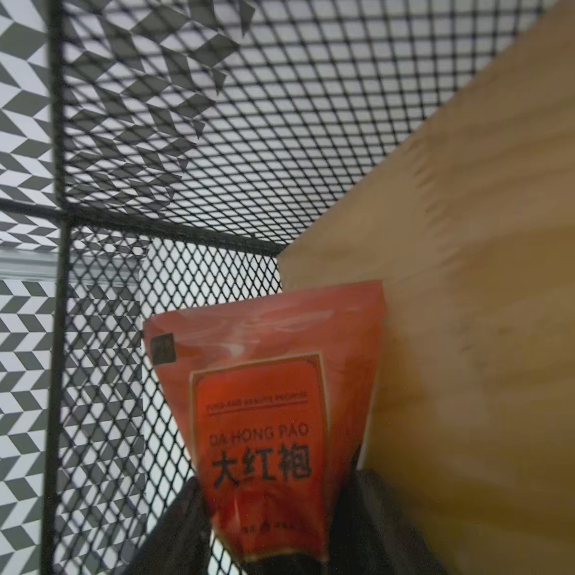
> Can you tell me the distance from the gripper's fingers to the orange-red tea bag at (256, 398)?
roughly 28 millimetres
